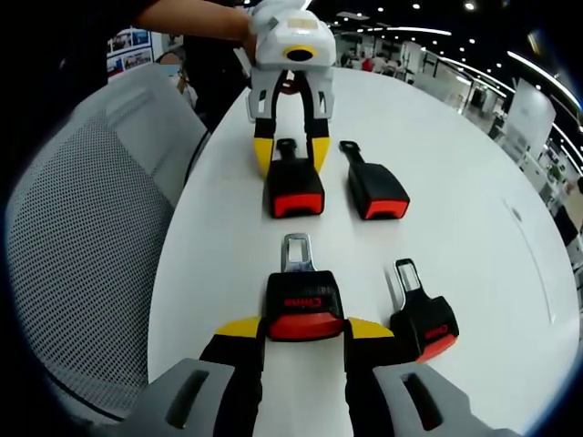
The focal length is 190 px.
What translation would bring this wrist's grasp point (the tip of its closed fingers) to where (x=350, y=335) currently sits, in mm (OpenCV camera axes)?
(22, -6, -42)

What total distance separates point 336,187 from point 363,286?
118 mm

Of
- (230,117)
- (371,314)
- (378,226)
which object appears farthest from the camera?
(230,117)

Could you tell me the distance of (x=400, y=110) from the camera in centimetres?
44.4

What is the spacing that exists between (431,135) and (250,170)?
43.4cm

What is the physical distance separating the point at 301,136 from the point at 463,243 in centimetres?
28.5

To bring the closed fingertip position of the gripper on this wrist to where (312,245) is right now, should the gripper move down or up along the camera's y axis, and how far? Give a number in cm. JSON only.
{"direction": "up", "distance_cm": 4.4}

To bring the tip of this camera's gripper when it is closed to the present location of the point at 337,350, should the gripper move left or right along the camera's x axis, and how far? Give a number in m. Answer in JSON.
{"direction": "right", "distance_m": 0.024}

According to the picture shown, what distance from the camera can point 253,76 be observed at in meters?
0.15

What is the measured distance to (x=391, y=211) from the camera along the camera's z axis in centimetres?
17.5

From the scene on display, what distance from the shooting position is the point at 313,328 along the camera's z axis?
3.93 inches

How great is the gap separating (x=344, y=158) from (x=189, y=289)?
24.5 cm

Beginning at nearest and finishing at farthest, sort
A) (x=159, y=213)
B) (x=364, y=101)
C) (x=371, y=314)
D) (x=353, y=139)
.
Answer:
(x=371, y=314), (x=159, y=213), (x=353, y=139), (x=364, y=101)

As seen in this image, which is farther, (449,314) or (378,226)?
(378,226)

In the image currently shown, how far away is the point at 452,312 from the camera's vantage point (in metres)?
0.10

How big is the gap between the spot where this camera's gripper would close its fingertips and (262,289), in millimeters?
39

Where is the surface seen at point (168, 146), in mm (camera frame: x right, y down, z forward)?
(-230, -140, 266)

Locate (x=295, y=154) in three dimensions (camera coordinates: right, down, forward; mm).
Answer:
(-4, -98, 255)

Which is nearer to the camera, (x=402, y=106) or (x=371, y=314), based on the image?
(x=371, y=314)

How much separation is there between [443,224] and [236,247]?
9.21 inches

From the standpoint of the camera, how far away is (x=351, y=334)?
0.273 ft

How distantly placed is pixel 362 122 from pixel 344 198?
0.25m

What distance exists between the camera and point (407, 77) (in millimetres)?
3174

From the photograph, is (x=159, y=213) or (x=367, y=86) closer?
(x=159, y=213)

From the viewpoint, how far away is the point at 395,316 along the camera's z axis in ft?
0.39

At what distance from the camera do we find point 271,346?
0.387 ft

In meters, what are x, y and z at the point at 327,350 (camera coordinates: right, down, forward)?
(0.021, 0.090, 0.116)
